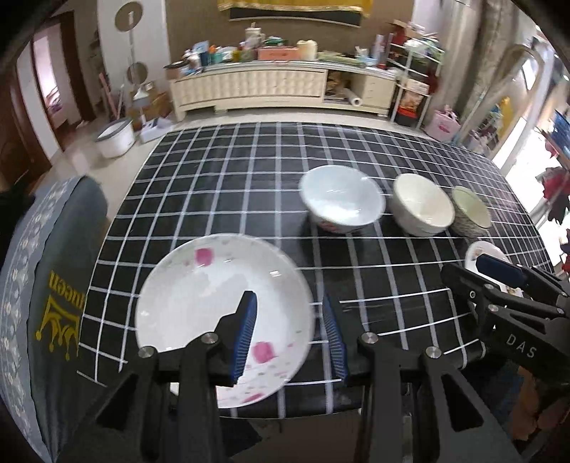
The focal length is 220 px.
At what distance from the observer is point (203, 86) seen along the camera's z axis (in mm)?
1186

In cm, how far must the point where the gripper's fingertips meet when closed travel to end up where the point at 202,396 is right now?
8.7

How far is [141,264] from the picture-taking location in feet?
0.848

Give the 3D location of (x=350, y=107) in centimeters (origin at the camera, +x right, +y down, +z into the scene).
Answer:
(48.7, -103.6, 143.9)

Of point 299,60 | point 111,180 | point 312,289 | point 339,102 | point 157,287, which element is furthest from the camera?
point 339,102

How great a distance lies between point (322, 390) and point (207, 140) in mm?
502

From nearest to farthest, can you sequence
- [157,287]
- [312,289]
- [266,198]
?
[157,287], [312,289], [266,198]

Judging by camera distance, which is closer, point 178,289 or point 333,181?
point 178,289

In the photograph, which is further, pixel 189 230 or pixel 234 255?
pixel 189 230

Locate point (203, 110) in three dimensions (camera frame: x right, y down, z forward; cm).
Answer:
(-69.5, -105.6, 146.6)

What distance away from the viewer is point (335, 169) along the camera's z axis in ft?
1.005

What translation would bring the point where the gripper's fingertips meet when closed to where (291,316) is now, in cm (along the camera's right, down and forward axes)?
(0.4, 4.3, 8.0)

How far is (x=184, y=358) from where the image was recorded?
0.202ft

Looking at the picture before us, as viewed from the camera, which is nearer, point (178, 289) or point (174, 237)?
point (178, 289)

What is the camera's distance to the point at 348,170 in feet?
0.999

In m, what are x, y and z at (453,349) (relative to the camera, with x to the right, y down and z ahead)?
(0.224, 0.150, 0.203)

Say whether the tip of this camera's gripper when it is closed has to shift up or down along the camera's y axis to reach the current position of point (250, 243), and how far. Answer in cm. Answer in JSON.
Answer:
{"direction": "up", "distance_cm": 3.1}

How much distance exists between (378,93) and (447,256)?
1.655 m

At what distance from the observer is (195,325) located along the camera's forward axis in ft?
0.699

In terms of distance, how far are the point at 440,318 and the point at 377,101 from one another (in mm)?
1773

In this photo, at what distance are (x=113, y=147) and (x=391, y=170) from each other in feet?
5.310

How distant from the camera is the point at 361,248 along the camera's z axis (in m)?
0.291

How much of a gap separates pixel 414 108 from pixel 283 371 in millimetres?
2013

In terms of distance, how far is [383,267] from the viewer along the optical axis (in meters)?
0.275

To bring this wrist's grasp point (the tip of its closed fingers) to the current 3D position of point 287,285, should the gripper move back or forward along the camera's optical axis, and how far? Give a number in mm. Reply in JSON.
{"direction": "forward", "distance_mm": 89}

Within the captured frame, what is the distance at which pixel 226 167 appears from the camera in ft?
1.235

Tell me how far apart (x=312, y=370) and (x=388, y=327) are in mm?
104
